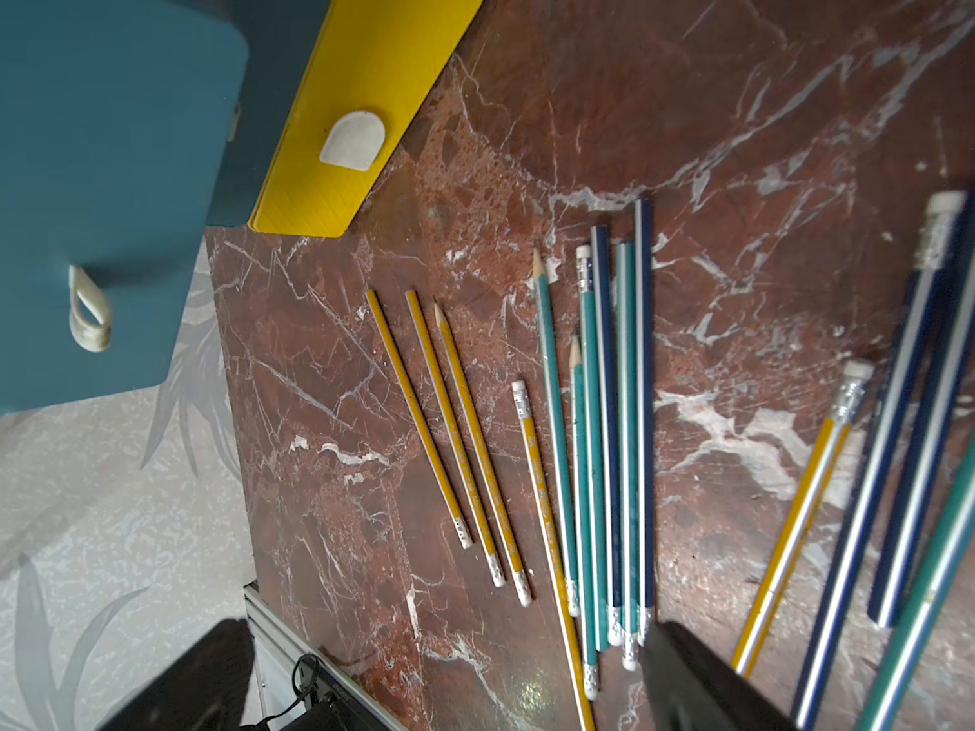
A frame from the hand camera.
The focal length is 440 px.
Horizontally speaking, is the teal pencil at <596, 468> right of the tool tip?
yes

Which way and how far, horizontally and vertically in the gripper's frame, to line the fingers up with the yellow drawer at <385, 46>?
3.3 centimetres left, then 13.4 centimetres up

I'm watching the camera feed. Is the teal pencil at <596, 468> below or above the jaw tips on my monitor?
above

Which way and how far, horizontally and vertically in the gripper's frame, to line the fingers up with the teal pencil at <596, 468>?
7.1 centimetres right, then 3.9 centimetres down

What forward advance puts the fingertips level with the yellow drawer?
20.6 centimetres

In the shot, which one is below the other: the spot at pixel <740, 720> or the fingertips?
the spot at pixel <740, 720>

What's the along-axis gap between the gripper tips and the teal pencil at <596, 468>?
11.1 centimetres

